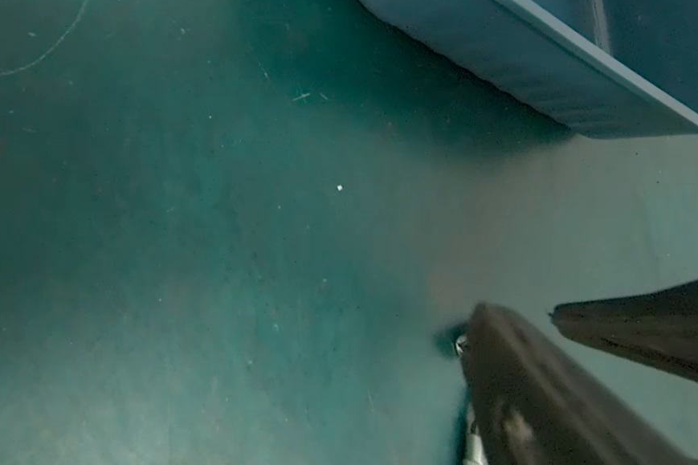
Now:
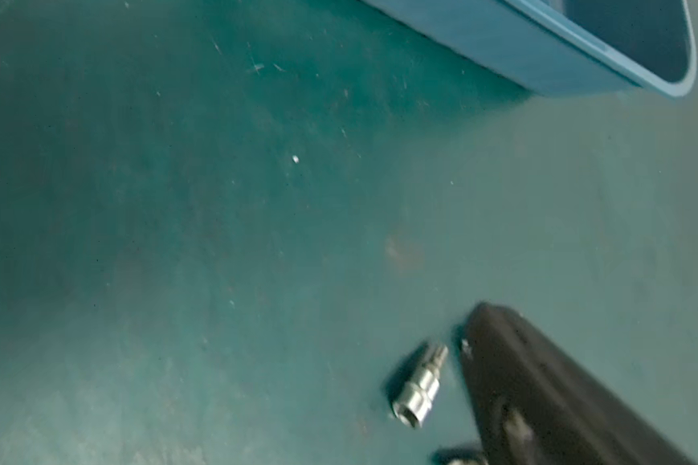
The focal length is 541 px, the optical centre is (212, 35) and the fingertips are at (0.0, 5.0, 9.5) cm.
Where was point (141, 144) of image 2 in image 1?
[193, 165]
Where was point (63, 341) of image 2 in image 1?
[116, 351]
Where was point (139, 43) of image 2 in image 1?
[193, 68]
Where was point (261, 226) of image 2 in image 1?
[305, 252]
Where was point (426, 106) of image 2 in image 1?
[470, 142]
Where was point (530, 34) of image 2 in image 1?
[576, 73]
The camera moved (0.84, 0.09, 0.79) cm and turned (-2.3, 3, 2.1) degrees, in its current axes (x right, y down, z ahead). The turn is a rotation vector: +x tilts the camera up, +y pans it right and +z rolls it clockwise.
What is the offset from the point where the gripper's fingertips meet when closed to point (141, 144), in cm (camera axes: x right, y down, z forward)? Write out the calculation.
Match in image 1: (193, 165)
Lens distortion: small
Without the rotation = (193, 165) rotated by (2.3, -3, -2.1) degrees = (169, 144)
Parallax in x = 169 - 141 = 28 px
Pixels from centre = 169 - 212 = -43 px
Depth = (focal length * move right - pixels from centre * move ahead) / parallax = (541 * 0.84 - (-43) * 0.79) / 28 = (454.44 - (-33.97)) / 28 = 488.41 / 28 = 17.4 cm
Right of the camera: about -2.3 cm
Down from the camera: about 3.3 cm
From the fingertips = (right, down, depth) - fingertips = (-2.3, 3.3, 17.4) - (0.0, 5.0, 9.5) = (-2.3, -1.7, 7.9) cm
If I closed now, would that point be between the fingertips? no
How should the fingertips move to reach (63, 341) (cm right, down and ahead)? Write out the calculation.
Match in image 1: (116, 351)
Lens distortion: small
Without the rotation = (116, 351) rotated by (2.3, -3, -2.1) degrees = (100, 329)
Parallax in x = 100 - 63 = 37 px
Pixels from centre = 100 - 212 = -112 px
Depth = (focal length * move right - pixels from centre * move ahead) / parallax = (541 * 0.84 - (-112) * 0.79) / 37 = (454.44 - (-88.48)) / 37 = 542.92 / 37 = 14.7 cm
Right of the camera: about -4.0 cm
Down from the camera: about 7.9 cm
From the fingertips = (right, down, depth) - fingertips = (-4.0, 7.9, 14.7) - (0.0, 5.0, 9.5) = (-4.0, 2.9, 5.2) cm
If I closed now, would that point be between the fingertips? no
